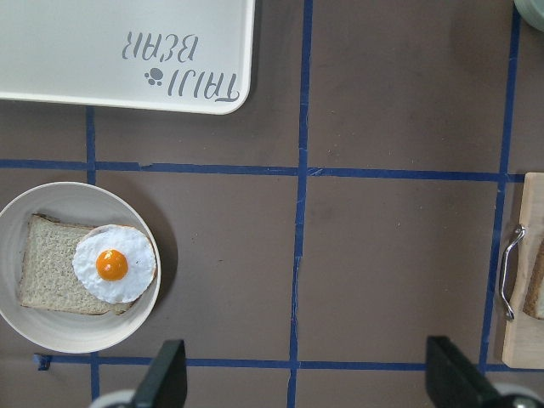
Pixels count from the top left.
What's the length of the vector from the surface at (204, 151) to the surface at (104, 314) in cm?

22.9 cm.

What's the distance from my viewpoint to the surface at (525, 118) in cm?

45.7 cm.

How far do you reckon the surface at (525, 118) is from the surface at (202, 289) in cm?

42.9 cm.

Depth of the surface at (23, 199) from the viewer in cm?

43.6 cm.

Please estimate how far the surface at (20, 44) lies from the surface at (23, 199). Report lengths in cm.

17.3 cm.

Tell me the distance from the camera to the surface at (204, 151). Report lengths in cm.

45.6 cm.

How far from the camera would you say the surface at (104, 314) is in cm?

47.2 cm.

